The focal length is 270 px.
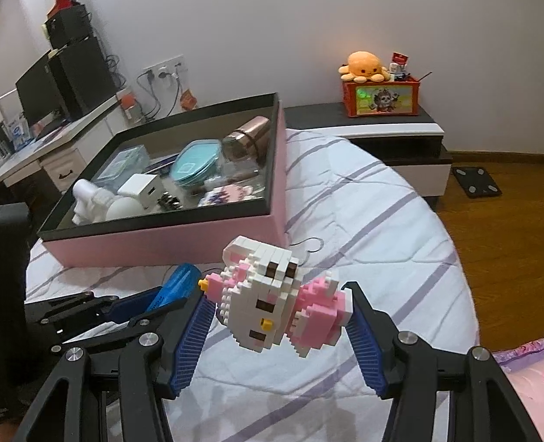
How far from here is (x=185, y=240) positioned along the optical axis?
8.11 inches

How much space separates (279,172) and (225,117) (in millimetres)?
181

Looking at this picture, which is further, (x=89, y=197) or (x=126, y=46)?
(x=126, y=46)

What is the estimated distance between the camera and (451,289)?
0.515 ft

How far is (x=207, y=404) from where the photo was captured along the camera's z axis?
0.451 ft

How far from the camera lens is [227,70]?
1147 millimetres

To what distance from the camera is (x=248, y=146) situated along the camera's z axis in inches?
11.33

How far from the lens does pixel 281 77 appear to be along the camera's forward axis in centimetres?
116.0

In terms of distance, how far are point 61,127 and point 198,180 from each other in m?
1.355

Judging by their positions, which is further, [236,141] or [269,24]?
[269,24]

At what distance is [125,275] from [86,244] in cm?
5.3

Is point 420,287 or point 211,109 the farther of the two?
point 211,109

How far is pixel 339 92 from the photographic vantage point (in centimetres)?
118.1

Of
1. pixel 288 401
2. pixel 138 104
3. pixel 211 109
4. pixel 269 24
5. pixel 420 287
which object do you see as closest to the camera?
pixel 288 401

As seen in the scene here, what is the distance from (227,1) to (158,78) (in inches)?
21.06

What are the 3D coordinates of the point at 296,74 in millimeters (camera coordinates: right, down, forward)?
(114, -698, 1140)

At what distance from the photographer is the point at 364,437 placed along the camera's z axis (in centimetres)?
10.6

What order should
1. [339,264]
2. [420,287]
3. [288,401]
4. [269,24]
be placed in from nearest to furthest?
[288,401], [420,287], [339,264], [269,24]

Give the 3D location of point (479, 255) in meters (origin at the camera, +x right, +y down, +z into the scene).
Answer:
(0.887, 0.147, 0.889)

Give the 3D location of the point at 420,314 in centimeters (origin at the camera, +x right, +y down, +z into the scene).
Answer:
(9.8, 6.2, 15.1)

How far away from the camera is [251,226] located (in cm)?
19.2

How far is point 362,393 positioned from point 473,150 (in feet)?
5.696

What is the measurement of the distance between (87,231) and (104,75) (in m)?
1.315
